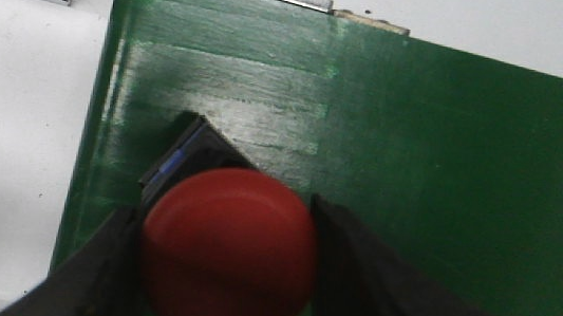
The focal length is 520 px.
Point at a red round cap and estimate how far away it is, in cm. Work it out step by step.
Location: (230, 240)
Endpoints: (142, 258), (315, 258)
Span in the image = 315 - 142 = 173 px
Physical span ≈ 3.8 cm
Depth = focal length * physical span / span in the image = 520 * 3.8 / 173 = 11.4 cm
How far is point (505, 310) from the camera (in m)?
0.21
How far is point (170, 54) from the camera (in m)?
0.19
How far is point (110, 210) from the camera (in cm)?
19.2
